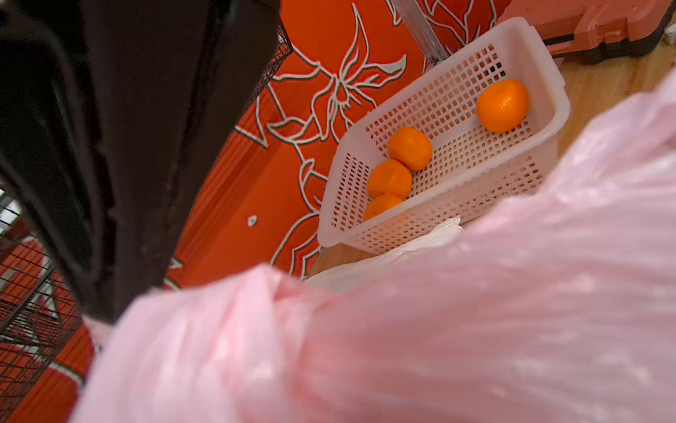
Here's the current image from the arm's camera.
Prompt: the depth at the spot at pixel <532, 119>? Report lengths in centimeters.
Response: 45.2 cm

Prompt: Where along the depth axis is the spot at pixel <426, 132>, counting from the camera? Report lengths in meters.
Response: 0.584 m

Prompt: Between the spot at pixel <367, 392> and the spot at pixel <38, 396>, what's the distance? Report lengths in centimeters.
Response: 58.2 cm

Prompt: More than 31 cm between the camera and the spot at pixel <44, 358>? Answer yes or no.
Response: yes

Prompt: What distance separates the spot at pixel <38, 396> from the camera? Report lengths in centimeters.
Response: 47.9 cm

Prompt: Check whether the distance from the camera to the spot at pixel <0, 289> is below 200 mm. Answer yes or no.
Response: no

